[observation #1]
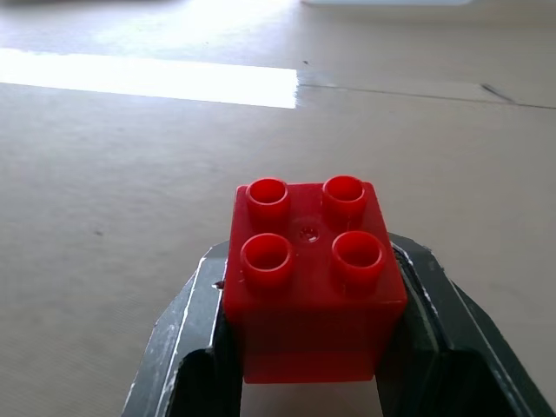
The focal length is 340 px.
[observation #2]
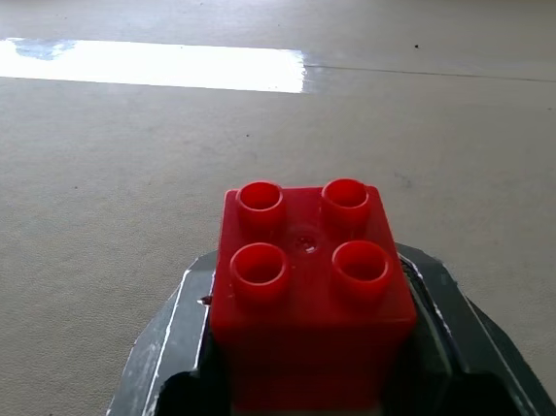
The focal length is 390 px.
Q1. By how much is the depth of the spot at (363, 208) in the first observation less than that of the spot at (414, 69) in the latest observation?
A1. 13.4cm

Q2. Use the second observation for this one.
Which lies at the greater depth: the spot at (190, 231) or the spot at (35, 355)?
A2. the spot at (190, 231)

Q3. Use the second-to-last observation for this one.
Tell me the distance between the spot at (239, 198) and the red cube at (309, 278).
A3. around 2.6cm

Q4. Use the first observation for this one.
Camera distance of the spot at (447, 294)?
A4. around 6.3cm

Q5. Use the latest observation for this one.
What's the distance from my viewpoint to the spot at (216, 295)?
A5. around 6.3cm

